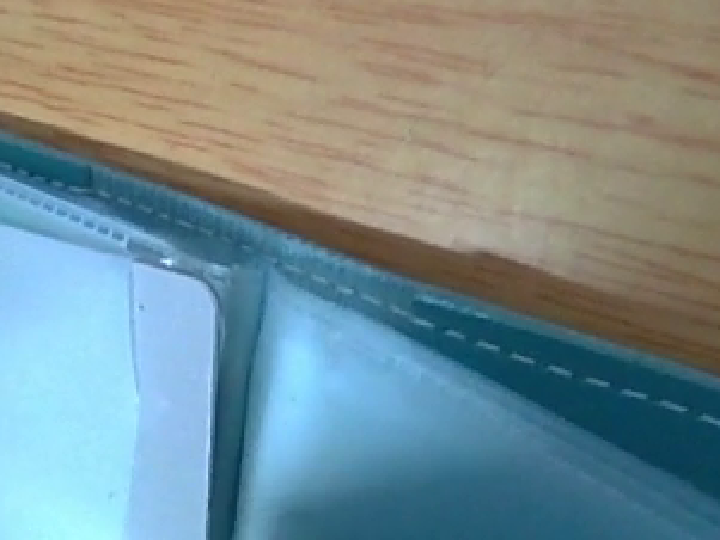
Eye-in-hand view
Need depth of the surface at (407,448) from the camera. approx. 90 mm
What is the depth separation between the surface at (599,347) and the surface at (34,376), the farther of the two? approx. 28 mm
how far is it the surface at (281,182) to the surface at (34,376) approx. 41 mm
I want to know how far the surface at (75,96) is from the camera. approx. 104 mm
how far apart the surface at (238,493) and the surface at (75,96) approx. 48 mm
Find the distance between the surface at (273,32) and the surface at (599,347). approx. 41 mm
